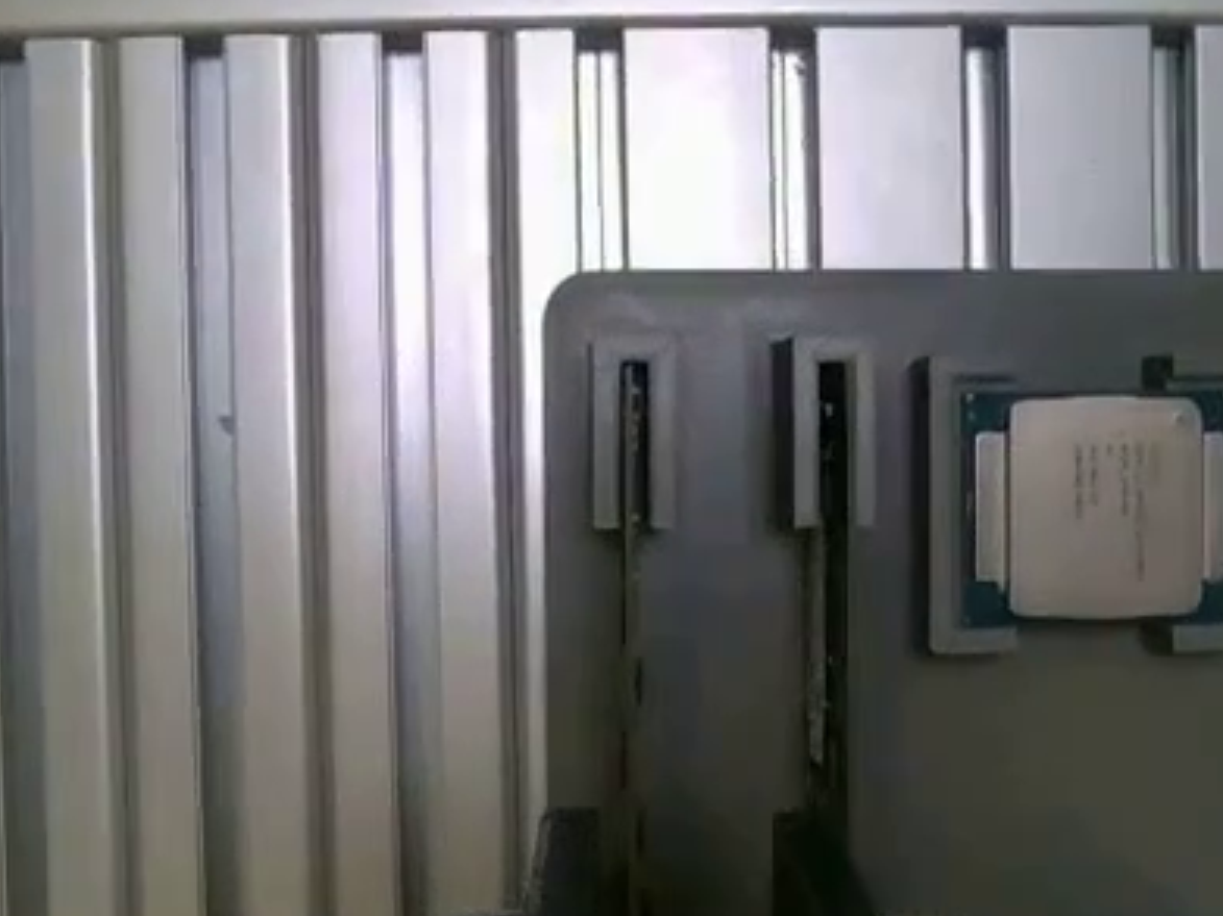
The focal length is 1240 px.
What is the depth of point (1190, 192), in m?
0.256
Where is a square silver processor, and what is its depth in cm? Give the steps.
Pixel: (1102, 489)
Edge pixels: (1101, 398), (1101, 617)
Size in the image = 617 - 398 = 219 px
Actual size ≈ 4.2 cm
Depth = focal length * actual size / size in the image = 1240 * 4.2 / 219 = 23.8 cm
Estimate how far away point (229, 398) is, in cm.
25.3
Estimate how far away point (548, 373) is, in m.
0.245
